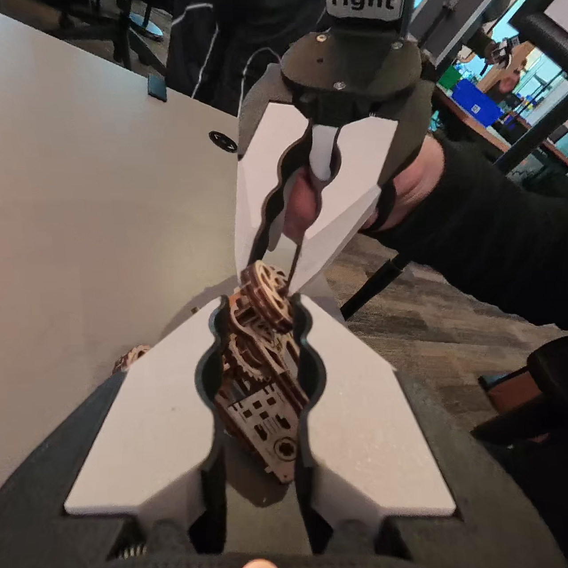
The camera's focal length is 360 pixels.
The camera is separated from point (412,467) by 6.6 cm.
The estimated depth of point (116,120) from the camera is 33.1 cm.
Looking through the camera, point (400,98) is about 19.7 cm away.
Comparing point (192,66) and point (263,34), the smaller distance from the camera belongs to point (263,34).
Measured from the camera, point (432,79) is 176.4 cm away.
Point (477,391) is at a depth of 179.7 cm.
